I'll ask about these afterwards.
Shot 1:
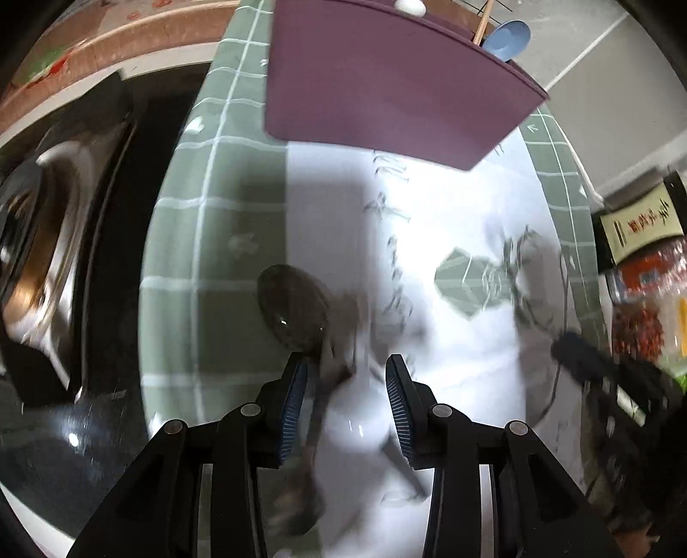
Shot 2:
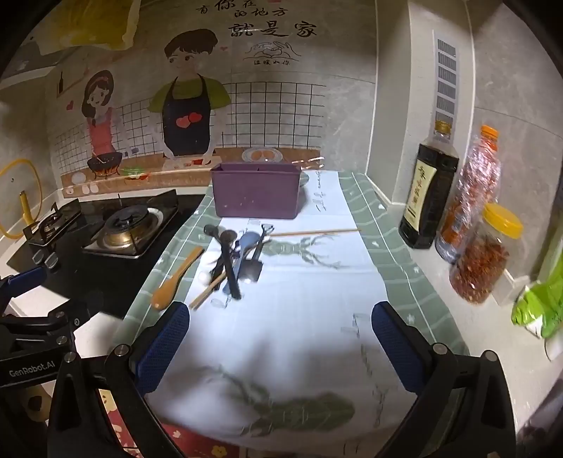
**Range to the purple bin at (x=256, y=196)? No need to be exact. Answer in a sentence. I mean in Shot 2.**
I'd estimate 17 inches.

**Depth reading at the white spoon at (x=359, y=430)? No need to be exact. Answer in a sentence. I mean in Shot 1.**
That's 5 inches.

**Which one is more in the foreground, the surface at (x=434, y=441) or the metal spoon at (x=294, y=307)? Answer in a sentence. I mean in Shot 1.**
The surface at (x=434, y=441) is closer to the camera.

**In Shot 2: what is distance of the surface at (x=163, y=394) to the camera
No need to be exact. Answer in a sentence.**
It's 6 inches away.

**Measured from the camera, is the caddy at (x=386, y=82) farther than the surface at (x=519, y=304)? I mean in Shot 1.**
No

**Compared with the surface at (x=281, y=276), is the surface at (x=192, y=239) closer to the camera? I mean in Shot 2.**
No

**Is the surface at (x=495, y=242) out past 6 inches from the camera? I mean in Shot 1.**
Yes

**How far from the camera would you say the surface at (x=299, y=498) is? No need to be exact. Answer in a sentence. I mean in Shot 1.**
That's 4 inches.

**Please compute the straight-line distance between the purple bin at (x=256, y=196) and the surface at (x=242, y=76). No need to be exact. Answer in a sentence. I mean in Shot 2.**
I get 14 inches.

